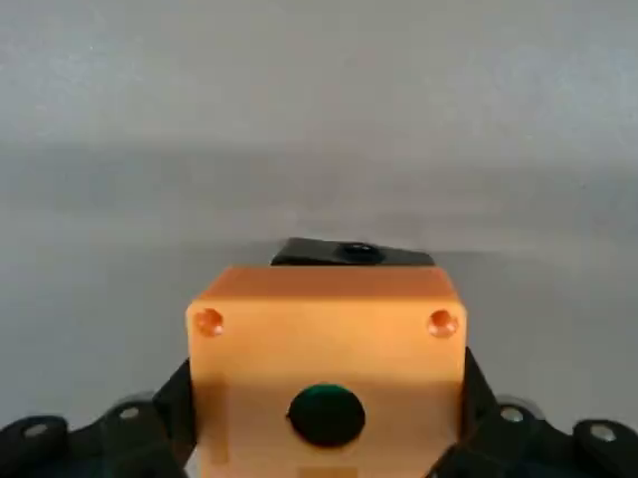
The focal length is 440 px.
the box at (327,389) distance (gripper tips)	4 cm
